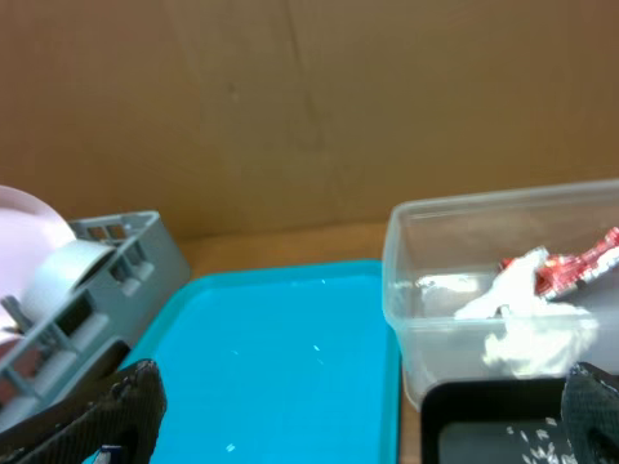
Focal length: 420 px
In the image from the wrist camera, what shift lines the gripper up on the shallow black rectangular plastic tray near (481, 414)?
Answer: Right 9.6 cm / down 20.3 cm
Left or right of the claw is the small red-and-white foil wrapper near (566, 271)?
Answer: Right
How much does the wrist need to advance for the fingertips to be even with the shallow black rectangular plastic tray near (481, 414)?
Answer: 17.3 cm
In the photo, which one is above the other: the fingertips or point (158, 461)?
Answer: The fingertips
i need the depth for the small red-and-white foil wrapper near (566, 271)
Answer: 42.8 cm
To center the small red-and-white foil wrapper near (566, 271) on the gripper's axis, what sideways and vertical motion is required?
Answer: Right 20.8 cm / down 14.5 cm
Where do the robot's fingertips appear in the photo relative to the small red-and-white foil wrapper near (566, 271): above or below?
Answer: Below
